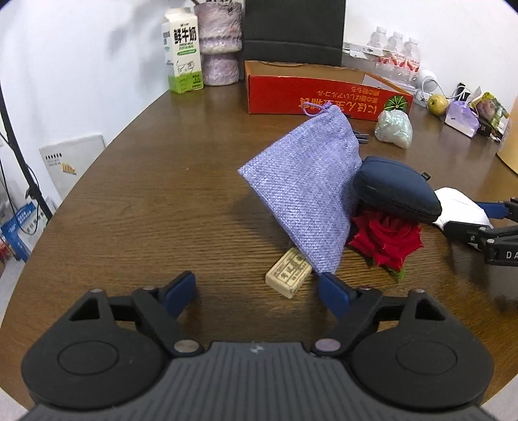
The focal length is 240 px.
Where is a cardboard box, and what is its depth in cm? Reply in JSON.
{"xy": [277, 88], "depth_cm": 35.9}
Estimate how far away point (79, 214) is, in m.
0.212
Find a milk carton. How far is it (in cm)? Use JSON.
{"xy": [180, 32], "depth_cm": 42.7}
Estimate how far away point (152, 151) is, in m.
0.304
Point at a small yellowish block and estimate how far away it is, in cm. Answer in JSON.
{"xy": [288, 274], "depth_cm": 15.5}
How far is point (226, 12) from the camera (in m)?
0.425
